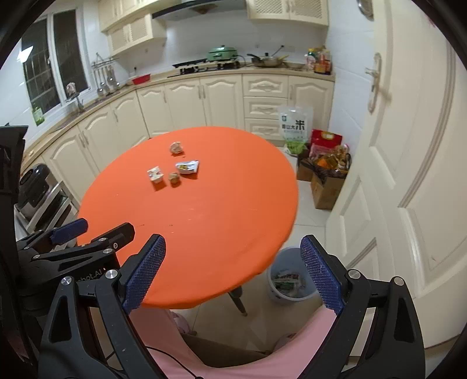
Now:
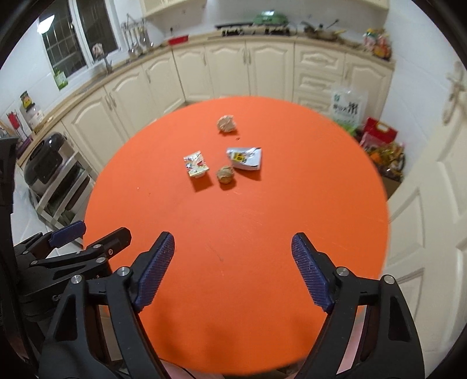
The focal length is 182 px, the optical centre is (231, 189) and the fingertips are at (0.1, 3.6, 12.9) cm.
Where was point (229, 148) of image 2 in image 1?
[177, 163]
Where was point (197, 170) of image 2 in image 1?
[155, 176]
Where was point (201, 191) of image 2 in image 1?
[159, 190]
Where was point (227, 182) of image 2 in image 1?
[175, 182]
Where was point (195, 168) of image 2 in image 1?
[155, 176]
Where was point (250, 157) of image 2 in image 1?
[191, 166]
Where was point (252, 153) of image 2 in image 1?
[192, 164]
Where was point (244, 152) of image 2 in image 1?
[187, 164]
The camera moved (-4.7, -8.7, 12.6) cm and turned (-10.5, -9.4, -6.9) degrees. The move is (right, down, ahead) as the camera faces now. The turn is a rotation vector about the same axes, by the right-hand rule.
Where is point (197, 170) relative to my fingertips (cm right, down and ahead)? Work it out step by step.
Same point in image 1: (155, 176)
Lens distortion: small
Corrected for the turn = (155, 176) rotated by (10.5, 9.4, 6.9) degrees = (190, 136)
Shift in y = 136 - 170 = -34 px
Pixels from centre = 136 - 189 = -53 px
Depth = (focal length · move down - pixels from centre · move ahead) / shift = (182 · (-8.7) - (-53) · 12.6) / (-34) = (-1583.4 - (-667.8)) / (-34) = -915.6 / (-34) = 26.9 cm
Right of the camera ≈ -5.2 cm
Down from the camera ≈ -2.9 cm
From the fingertips = (right, down, depth) - fingertips = (-5.2, -2.9, 26.9) - (0.1, 3.6, 12.9) = (-5.3, -6.5, 14.0) cm
Between the fingers? no
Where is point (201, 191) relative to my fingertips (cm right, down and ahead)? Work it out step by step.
Same point in image 1: (159, 190)
Lens distortion: small
Corrected for the turn = (159, 190) rotated by (10.5, 9.4, 6.9) degrees = (193, 150)
Shift in y = 150 - 191 = -41 px
Pixels from centre = 150 - 189 = -39 px
Depth = (focal length · move down - pixels from centre · move ahead) / shift = (182 · (-8.7) - (-39) · 12.6) / (-41) = (-1583.4 - (-491.4)) / (-41) = -1092 / (-41) = 26.6 cm
Right of the camera = (x - centre x) · depth / focal length = (201 - 231) · 26.6 / 182 = -4.4 cm
Down from the camera = (y - centre y) · depth / focal length = (191 - 189) · 26.6 / 182 = 0.3 cm
From the fingertips = (right, down, depth) - fingertips = (-4.4, 0.3, 26.6) - (0.1, 3.6, 12.9) = (-4.5, -3.3, 13.7) cm
Between the fingers? no
